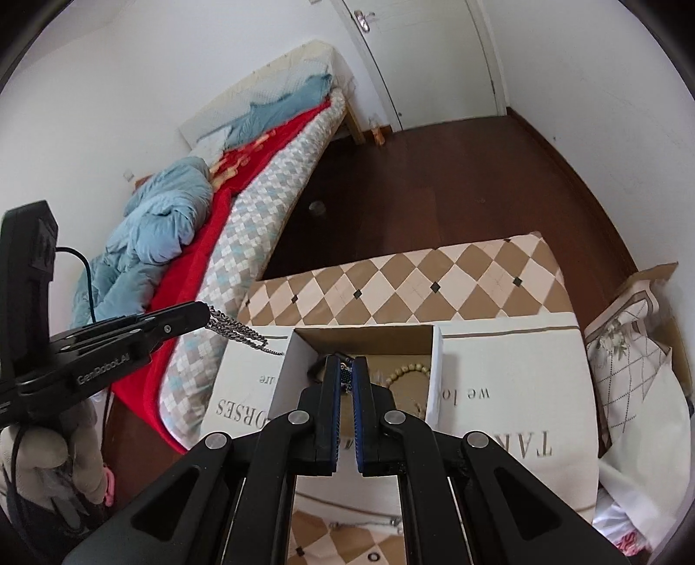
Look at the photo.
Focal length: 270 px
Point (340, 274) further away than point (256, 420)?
yes
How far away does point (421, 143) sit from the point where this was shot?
About 60.7 in from the camera.
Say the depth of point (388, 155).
62.6 in or so.
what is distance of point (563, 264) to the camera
It's about 28.5 in away.
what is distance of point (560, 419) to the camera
Close to 7.8 in.
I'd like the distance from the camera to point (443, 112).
62.1 in from the camera.
